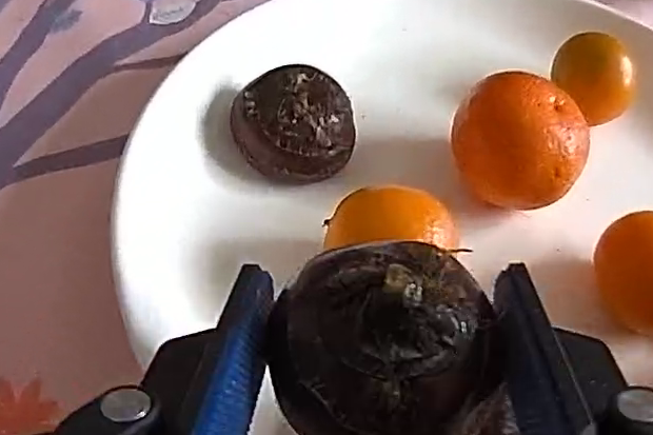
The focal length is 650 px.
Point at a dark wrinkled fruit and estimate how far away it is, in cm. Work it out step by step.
Location: (293, 117)
Edge pixels: (233, 137), (352, 113)
Span in pixels = sqrt((352 - 233)**2 + (137 - 113)**2) = 121 px
Actual span ~ 4.0 cm
Depth = focal length * actual span / span in pixels = 650 * 4.0 / 121 = 21.5 cm
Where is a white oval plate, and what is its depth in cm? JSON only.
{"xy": [403, 41], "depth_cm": 26.6}
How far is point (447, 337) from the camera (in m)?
0.100
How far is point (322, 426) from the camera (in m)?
0.098
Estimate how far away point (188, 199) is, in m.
0.188
